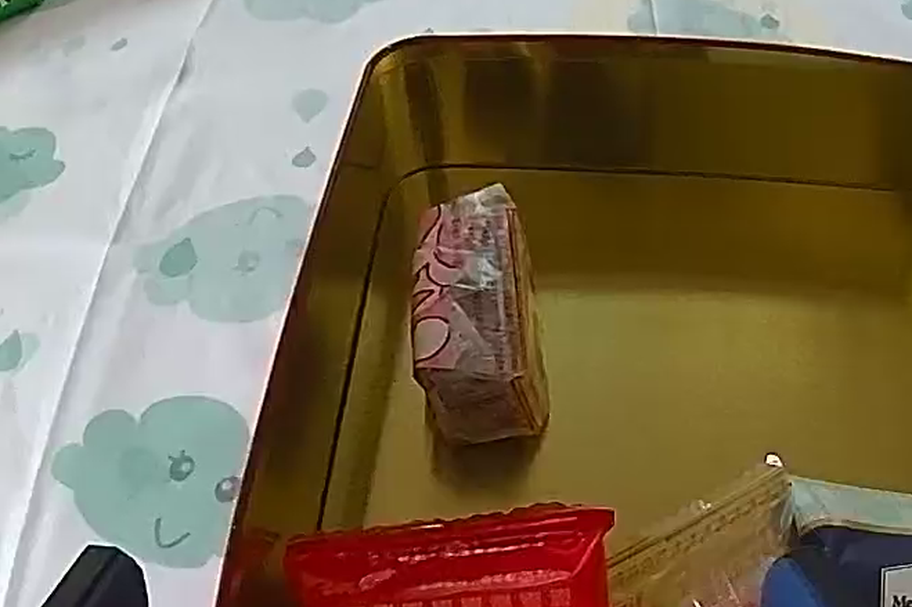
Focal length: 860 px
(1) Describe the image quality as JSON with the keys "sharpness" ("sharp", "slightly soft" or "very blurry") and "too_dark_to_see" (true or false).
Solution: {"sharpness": "slightly soft", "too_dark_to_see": false}
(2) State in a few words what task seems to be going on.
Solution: Putting packaged items into or taking them out of a container
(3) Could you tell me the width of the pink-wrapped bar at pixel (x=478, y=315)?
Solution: Around 2.7 centimetres, I'd say.
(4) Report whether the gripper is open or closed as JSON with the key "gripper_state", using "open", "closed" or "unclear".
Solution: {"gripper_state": "unclear"}
